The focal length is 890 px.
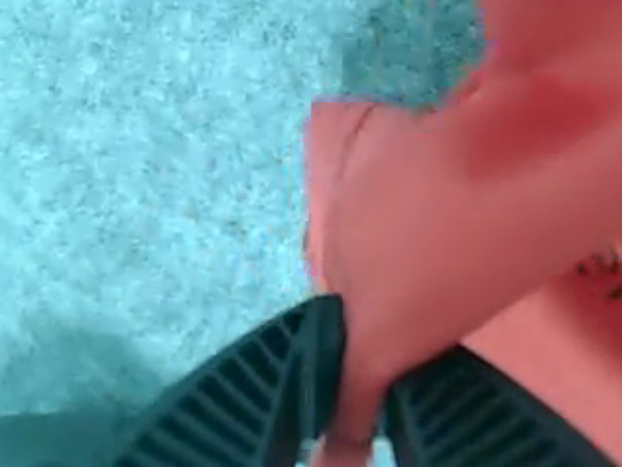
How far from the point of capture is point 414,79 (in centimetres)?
22.0

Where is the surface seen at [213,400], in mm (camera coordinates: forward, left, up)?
(108, 11, -20)

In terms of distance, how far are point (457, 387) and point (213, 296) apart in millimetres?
156

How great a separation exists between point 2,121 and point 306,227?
103 mm

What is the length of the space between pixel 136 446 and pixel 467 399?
0.038 metres

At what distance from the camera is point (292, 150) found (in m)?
0.239

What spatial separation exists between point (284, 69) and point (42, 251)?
100 millimetres

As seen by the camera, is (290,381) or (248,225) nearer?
(290,381)

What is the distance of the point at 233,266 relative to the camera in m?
0.255

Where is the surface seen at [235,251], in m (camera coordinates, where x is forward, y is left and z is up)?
(0.254, 0.021, -0.005)

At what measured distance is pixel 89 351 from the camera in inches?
11.16

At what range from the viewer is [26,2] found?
0.871 ft

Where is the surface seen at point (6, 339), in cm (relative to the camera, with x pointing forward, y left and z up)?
(29.8, 9.6, -3.3)

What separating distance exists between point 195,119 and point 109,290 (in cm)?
6.1

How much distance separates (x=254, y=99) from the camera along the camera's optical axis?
241 millimetres

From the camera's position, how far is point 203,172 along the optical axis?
0.829 feet

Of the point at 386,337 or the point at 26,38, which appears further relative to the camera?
the point at 26,38

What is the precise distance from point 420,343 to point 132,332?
0.167m

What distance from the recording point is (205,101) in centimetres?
24.8

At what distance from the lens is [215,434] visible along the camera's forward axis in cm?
10.3
